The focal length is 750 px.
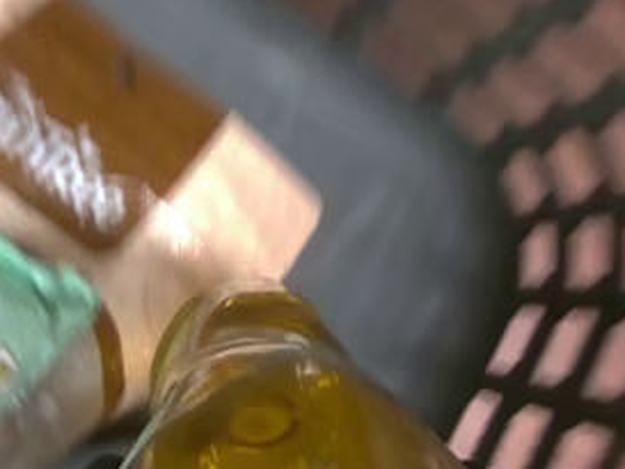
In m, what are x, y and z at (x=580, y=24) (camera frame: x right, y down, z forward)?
(0.064, -0.051, 0.182)

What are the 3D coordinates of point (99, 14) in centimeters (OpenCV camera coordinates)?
(-6.6, -6.8, 22.9)

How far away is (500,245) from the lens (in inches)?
10.07

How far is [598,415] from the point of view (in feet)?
0.63

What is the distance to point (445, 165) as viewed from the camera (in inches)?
10.12

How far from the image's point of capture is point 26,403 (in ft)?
0.62

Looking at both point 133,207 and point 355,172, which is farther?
point 355,172

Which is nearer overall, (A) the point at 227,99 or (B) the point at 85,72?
(B) the point at 85,72

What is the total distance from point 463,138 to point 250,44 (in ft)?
0.25

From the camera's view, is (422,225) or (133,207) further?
(422,225)

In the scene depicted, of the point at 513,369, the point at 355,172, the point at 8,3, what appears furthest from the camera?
the point at 355,172

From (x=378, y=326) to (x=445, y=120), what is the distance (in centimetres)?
7.2

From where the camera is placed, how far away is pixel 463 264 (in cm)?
26.0

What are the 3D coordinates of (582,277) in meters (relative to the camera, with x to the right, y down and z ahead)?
(0.080, 0.013, 0.223)

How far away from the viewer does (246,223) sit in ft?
0.75

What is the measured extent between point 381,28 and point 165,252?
0.09 m

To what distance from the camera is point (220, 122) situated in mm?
234

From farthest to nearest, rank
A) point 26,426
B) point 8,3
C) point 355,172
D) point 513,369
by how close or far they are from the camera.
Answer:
1. point 355,172
2. point 513,369
3. point 8,3
4. point 26,426

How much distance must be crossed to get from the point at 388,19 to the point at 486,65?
31 millimetres

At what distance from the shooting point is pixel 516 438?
215 mm

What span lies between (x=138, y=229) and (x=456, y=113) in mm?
108

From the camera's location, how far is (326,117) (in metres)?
0.25

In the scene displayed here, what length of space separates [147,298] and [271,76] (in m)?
0.09
